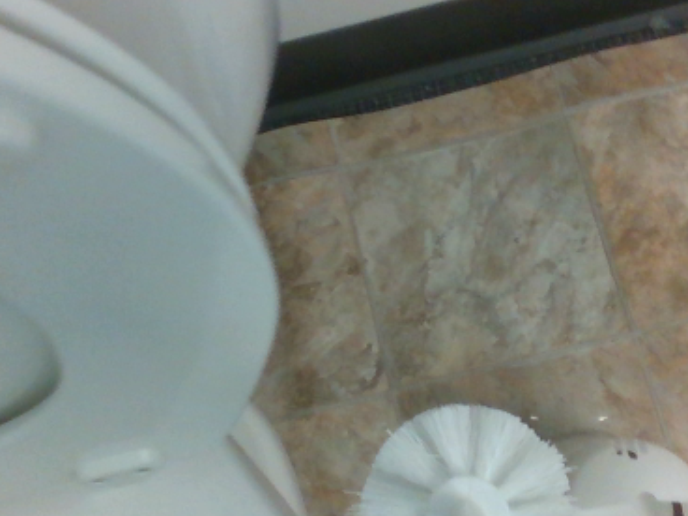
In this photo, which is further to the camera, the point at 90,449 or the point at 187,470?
the point at 187,470

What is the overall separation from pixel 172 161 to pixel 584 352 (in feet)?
2.199

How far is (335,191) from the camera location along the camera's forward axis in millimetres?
958

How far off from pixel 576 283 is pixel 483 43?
21.3 cm

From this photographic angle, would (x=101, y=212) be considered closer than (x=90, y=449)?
Yes

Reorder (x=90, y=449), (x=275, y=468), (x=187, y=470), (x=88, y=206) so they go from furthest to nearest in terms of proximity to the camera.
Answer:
(x=275, y=468), (x=187, y=470), (x=90, y=449), (x=88, y=206)

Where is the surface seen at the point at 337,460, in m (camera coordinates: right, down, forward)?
(-0.005, 0.160, 0.894)

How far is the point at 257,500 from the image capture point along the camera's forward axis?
1.755ft

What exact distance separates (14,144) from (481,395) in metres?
0.678

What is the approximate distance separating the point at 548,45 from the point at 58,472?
0.629m

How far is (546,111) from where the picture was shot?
3.163 ft

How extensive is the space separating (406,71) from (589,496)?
1.342 feet

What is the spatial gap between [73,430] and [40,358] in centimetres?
6.1

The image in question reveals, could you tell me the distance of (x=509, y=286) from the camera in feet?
3.045

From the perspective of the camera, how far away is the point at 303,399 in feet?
2.987

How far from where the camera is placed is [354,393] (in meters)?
0.909

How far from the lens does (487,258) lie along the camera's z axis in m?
0.936

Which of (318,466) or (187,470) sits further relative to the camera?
(318,466)

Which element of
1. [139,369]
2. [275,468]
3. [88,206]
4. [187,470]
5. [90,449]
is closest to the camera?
[88,206]

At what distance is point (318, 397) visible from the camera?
0.910m

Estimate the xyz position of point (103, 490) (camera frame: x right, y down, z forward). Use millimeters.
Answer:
(-113, 110, 531)

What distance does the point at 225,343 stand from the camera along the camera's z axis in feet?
1.252

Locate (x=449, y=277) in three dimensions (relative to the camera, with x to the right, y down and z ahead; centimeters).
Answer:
(8.7, 1.6, 93.4)
